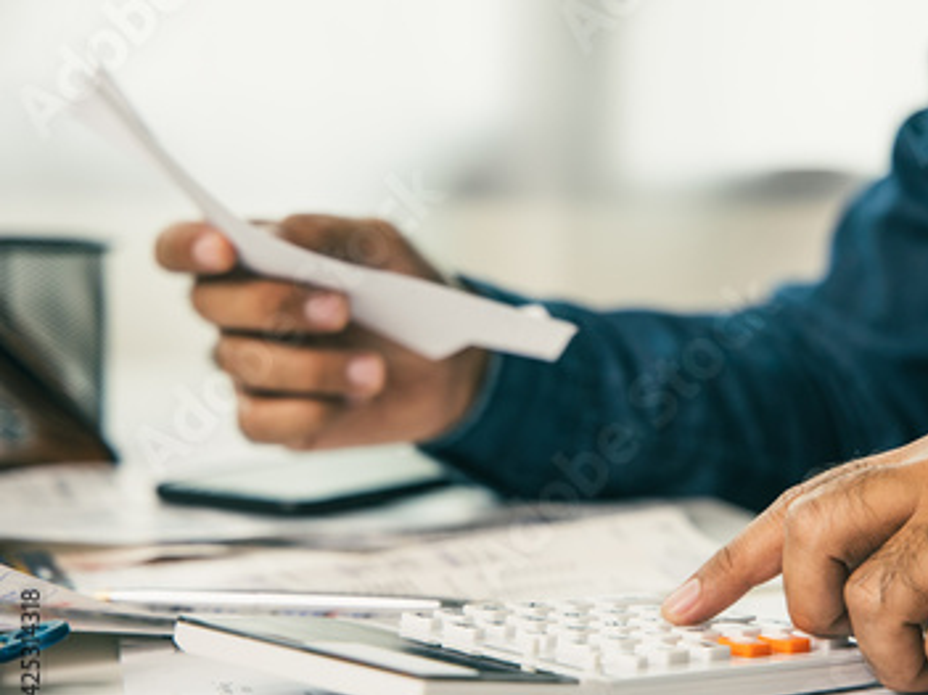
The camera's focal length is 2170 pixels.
I want to know how far the white calculator is from the camera. (in centimetres) Answer in a sentence.

From where the picture was taken, the white calculator is about 55.8 cm away.

